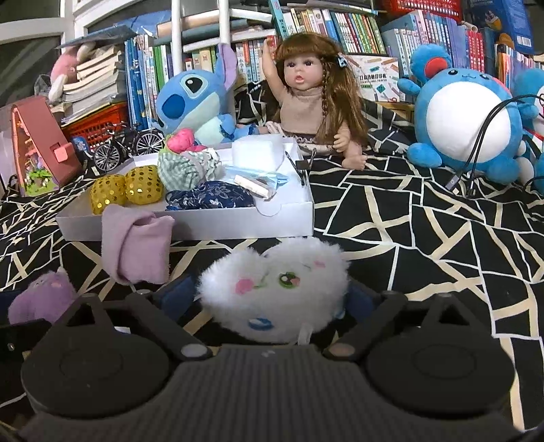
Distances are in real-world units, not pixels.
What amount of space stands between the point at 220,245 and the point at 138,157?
31.4 centimetres

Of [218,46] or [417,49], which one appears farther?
[218,46]

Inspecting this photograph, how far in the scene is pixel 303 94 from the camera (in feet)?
1.241

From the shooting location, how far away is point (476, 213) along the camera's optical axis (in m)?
0.230

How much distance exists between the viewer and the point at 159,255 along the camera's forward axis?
176 mm

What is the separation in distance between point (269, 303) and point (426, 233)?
18.2cm

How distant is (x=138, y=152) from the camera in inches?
19.59

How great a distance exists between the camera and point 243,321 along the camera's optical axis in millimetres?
125

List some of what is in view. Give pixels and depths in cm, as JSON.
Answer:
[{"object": "navy floral pouch", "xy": [211, 199], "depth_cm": 23.9}, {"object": "white tray", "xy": [190, 228], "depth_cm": 22.7}]

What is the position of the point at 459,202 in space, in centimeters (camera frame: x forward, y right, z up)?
(25.1, 23.8, 1.9)

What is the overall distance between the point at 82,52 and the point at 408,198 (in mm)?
766

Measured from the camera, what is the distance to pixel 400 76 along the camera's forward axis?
0.423m

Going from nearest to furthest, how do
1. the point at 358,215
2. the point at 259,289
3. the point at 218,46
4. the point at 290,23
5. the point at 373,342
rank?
the point at 373,342
the point at 259,289
the point at 358,215
the point at 218,46
the point at 290,23

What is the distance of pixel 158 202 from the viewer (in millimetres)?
308

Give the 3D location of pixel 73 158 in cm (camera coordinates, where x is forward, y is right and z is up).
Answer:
(49.6, -50.0, 15.1)

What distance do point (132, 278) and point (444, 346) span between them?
0.623 ft

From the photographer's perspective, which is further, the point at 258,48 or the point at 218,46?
the point at 258,48

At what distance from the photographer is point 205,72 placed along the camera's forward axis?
391 mm
